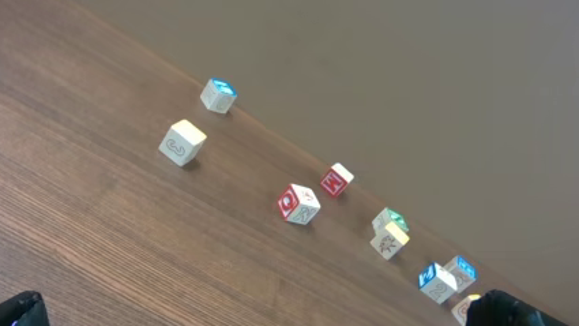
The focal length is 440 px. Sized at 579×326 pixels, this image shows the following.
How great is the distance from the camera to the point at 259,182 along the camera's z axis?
49.6cm

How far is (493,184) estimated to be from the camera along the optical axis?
2.139 ft

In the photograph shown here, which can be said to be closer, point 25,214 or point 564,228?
point 25,214

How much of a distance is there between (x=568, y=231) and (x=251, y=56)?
534 mm

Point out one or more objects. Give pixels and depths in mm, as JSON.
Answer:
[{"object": "red cube", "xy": [297, 203], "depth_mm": 462}]

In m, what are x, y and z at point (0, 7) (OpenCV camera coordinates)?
(-0.311, -0.167, 0.455)

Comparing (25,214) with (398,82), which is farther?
(398,82)

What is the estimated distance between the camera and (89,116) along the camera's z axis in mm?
403

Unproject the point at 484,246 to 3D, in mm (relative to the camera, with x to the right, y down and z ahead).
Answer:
(302, 129, 702)

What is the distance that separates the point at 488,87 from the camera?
0.587 metres

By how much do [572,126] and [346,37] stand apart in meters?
0.325

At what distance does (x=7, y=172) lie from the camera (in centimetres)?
29.7

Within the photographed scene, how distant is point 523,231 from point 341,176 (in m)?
0.317

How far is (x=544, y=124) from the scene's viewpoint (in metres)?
0.604

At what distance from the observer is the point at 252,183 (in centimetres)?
48.5

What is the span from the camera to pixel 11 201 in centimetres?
28.3

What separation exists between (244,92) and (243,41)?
7.0 centimetres

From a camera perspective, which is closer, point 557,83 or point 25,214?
point 25,214
